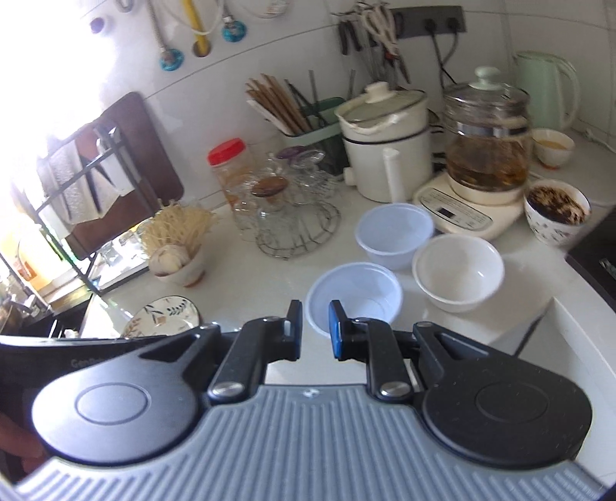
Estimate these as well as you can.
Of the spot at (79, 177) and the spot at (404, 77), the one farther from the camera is the spot at (404, 77).
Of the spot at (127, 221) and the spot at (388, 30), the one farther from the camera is the spot at (127, 221).
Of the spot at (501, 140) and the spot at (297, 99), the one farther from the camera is the spot at (297, 99).
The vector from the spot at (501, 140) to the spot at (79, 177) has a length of 0.766 m.
